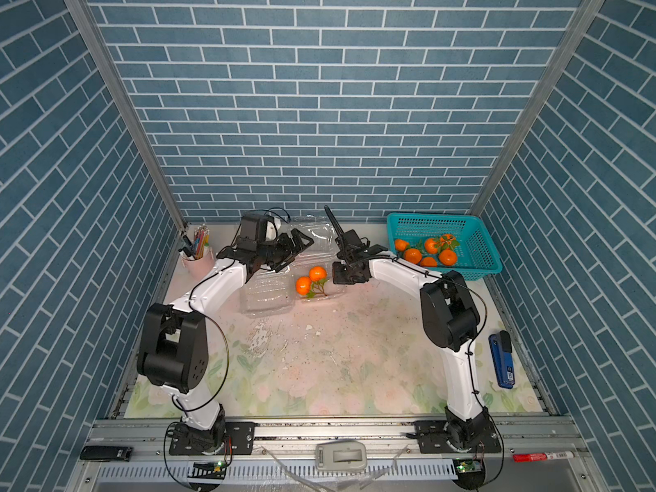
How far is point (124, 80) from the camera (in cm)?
84.8
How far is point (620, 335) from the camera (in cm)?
65.8
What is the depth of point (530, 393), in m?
0.828
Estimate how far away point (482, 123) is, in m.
0.949
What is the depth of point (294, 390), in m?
0.832
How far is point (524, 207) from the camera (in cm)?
95.4
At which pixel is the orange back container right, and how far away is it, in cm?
(447, 257), 107.6 cm
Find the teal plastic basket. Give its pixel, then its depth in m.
(477, 258), 1.084 m
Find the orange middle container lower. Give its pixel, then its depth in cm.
(448, 238), 110.3 cm
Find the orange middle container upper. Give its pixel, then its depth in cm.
(430, 243), 109.8 cm
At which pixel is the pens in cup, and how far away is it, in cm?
(193, 249), 100.3 cm
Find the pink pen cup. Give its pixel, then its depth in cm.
(195, 267), 100.9 cm
